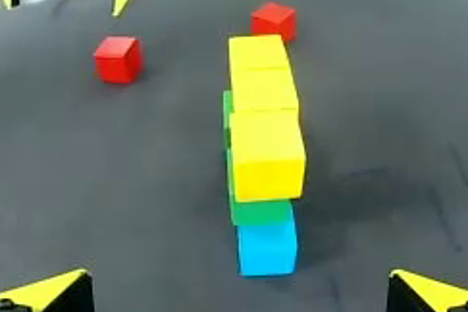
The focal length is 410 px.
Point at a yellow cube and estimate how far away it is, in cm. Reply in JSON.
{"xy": [266, 139], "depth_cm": 17.5}
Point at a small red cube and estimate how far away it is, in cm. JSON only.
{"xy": [120, 52], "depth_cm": 32.4}
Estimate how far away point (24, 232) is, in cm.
23.8
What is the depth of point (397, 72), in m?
0.344
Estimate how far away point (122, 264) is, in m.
0.225
